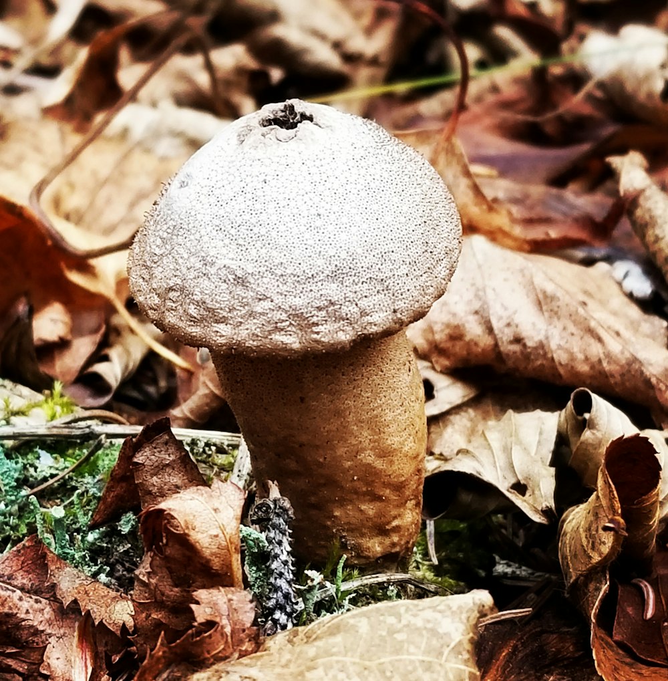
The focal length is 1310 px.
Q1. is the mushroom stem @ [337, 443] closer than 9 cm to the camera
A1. No.

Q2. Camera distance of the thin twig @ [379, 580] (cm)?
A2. Looks like 16.9 cm.

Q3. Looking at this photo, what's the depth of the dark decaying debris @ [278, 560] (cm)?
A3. Roughly 15.6 cm.

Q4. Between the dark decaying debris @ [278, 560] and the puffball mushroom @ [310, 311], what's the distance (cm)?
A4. 3.3 cm or so.

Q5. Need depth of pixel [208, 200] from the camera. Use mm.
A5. About 144 mm from the camera.

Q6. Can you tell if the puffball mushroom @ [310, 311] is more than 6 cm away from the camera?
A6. Yes.

